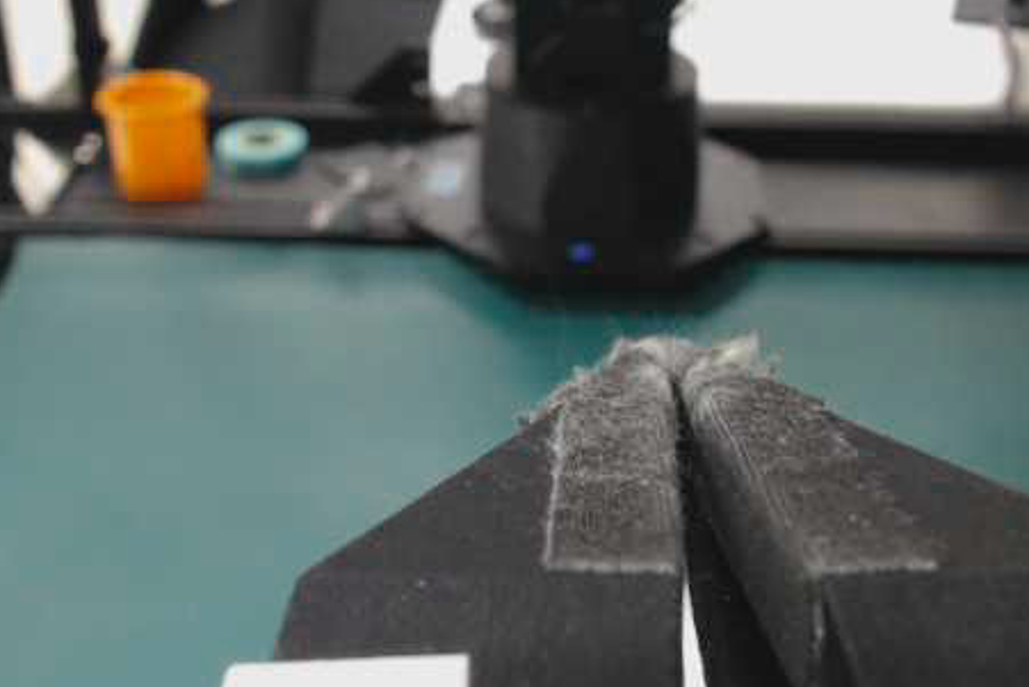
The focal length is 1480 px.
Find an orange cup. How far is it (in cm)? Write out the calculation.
Location: (151, 135)
Endpoints: (154, 71), (154, 201)
Size in pixels = 201 - 71 = 130 px
Real size: about 7.7 cm
Distance from the camera = focal length * real size / size in pixels = 1480 * 7.7 / 130 = 87.7 cm
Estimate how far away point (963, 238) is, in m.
0.819
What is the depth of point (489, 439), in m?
0.661
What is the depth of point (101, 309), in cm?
74.8
